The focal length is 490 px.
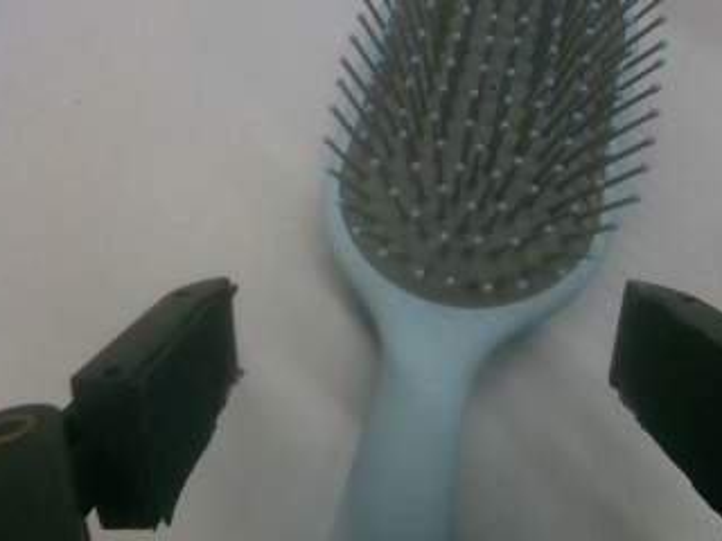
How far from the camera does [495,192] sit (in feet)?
0.294

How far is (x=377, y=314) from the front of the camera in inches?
3.84

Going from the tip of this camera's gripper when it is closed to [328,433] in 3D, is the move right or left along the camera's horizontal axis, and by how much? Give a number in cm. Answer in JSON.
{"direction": "left", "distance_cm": 2.1}

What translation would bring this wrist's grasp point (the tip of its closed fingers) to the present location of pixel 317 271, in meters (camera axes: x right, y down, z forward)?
(-0.025, -0.006, 0.024)

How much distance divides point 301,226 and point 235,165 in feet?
0.094

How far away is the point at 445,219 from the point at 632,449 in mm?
76

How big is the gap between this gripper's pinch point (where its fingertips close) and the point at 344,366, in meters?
0.029

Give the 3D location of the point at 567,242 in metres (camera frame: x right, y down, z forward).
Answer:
(0.039, -0.005, 0.090)

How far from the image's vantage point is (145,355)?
2.64 inches

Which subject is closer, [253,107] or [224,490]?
[224,490]

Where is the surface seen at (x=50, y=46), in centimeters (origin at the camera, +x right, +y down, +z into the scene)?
(-10.4, -7.6, 16.8)

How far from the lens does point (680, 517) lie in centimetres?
11.0

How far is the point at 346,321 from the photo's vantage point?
13.1 centimetres

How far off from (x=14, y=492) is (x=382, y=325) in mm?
70

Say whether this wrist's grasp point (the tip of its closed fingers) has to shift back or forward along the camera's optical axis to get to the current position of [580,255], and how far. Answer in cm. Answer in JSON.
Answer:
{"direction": "back", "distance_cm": 2.2}

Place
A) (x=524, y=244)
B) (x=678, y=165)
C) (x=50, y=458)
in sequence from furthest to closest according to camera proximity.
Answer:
1. (x=678, y=165)
2. (x=524, y=244)
3. (x=50, y=458)

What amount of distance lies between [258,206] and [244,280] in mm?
22

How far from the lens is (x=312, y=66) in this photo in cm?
15.5

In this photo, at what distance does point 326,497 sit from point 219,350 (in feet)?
0.177

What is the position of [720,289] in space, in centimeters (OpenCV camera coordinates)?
(9.3, 0.5, 12.3)

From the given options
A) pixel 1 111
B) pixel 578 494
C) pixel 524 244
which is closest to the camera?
pixel 524 244

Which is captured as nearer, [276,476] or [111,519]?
[111,519]

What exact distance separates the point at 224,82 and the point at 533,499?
0.148m

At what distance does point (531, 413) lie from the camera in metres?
0.119

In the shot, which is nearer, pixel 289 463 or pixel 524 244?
pixel 524 244

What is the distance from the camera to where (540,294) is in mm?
105

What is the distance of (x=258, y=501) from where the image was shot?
0.395ft
